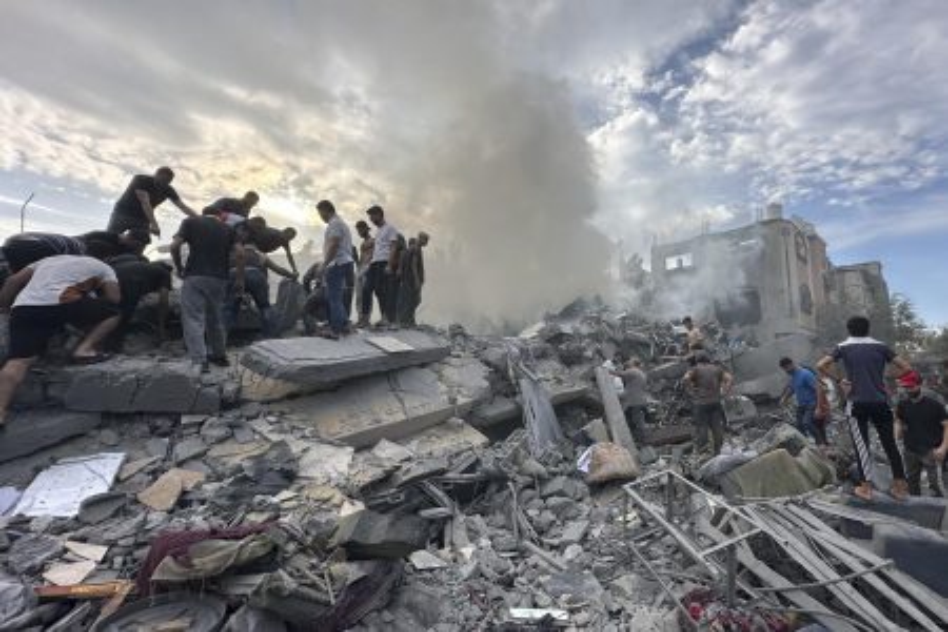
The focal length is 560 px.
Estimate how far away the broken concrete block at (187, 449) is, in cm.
493.4
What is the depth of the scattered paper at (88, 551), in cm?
366.1
